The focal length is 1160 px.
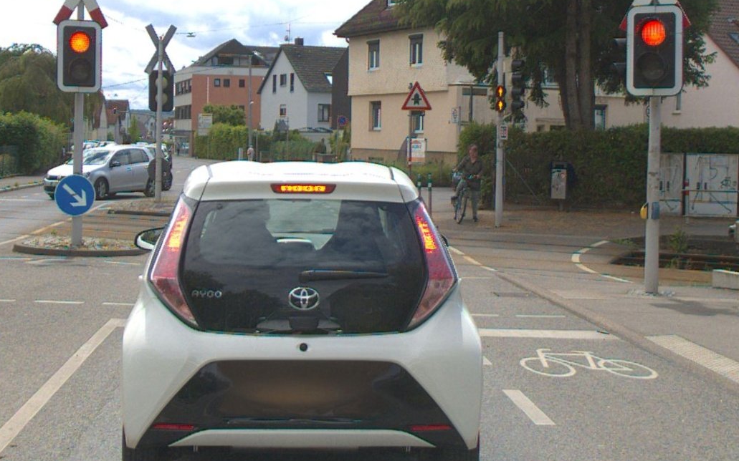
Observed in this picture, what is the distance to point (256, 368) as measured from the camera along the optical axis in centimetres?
484

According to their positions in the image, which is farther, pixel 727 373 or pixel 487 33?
pixel 487 33

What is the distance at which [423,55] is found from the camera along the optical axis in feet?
171

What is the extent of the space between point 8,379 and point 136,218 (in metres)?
18.4

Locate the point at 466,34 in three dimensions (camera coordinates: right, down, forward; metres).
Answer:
(2.40, -4.66, 28.72)

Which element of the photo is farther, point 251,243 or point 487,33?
point 487,33

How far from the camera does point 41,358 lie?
27.7 feet

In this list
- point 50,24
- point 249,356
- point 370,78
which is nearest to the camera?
point 249,356

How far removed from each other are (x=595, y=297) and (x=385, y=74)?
4259 centimetres

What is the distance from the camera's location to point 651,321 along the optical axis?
11.2 m

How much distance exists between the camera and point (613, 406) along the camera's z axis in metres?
7.49

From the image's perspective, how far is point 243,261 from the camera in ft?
16.6

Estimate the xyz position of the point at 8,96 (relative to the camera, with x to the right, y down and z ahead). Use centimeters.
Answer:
(-2192, -774, 6884)

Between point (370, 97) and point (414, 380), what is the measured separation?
52206 mm

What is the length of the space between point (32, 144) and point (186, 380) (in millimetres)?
51550

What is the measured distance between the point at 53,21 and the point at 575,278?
8149mm

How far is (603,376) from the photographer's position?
8.55 meters

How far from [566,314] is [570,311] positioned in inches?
10.2

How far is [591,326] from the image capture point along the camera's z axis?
11.1m

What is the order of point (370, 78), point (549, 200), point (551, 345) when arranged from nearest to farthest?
point (551, 345)
point (549, 200)
point (370, 78)

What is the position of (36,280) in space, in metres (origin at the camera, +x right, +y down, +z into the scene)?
(-3.91, 0.56, 13.47)

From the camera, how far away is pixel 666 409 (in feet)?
24.3

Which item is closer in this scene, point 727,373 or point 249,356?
point 249,356
